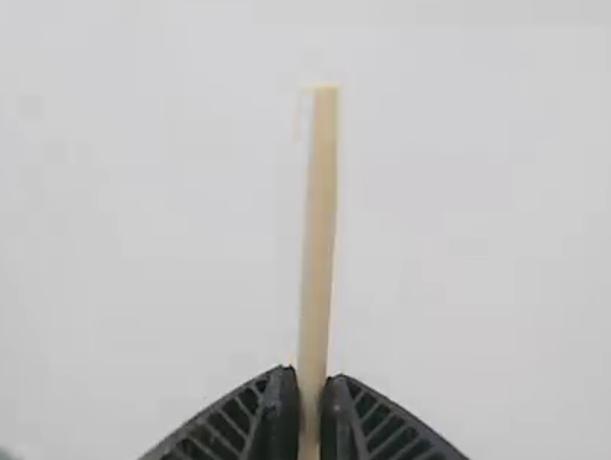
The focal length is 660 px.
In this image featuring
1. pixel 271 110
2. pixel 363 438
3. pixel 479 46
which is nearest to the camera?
pixel 363 438

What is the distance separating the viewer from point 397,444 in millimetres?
101

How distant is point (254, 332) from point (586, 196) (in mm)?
194

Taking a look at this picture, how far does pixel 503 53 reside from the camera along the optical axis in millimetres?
305

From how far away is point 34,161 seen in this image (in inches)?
16.40

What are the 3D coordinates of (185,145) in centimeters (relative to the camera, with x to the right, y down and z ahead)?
(-6.7, -4.7, 37.6)

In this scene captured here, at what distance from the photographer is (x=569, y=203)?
0.306 meters

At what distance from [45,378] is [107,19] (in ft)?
0.773

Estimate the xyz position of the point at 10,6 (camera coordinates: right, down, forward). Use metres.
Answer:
(-0.170, -0.129, 0.398)

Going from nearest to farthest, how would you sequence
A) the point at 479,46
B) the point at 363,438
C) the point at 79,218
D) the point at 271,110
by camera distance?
1. the point at 363,438
2. the point at 479,46
3. the point at 271,110
4. the point at 79,218

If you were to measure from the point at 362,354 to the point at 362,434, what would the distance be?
0.846 feet

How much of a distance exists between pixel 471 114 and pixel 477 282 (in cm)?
8.3

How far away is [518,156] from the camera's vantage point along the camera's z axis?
31.1 centimetres

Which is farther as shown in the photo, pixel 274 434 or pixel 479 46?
pixel 479 46

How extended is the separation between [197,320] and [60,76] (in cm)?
16.2

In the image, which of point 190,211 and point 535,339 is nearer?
point 535,339

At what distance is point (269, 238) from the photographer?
368 millimetres

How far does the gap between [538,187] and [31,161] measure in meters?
0.299

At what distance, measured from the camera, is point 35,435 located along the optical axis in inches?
18.20

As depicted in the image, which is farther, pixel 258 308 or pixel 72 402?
pixel 72 402

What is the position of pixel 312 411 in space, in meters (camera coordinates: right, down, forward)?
(0.001, 0.035, 0.129)

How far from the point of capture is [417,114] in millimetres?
325

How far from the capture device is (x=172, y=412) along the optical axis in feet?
1.362
